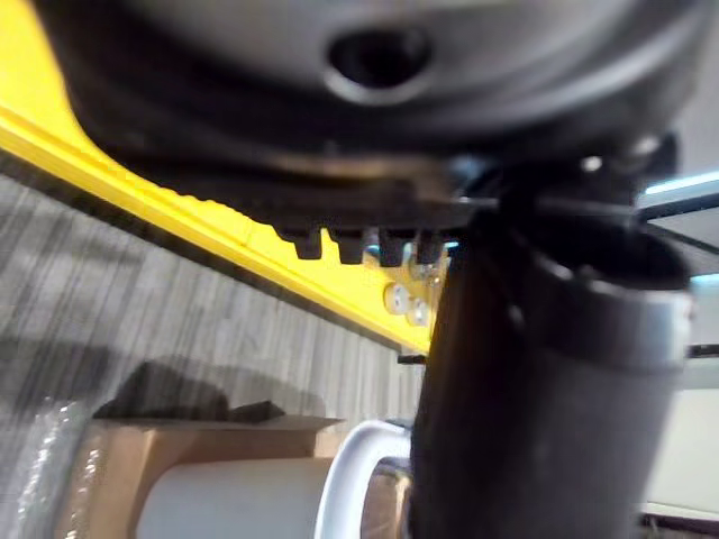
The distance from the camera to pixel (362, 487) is 25.9 cm.
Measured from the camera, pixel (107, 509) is 45.6 cm away.
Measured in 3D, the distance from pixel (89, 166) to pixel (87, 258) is 25.5 cm.
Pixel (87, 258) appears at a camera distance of 58.0 cm.
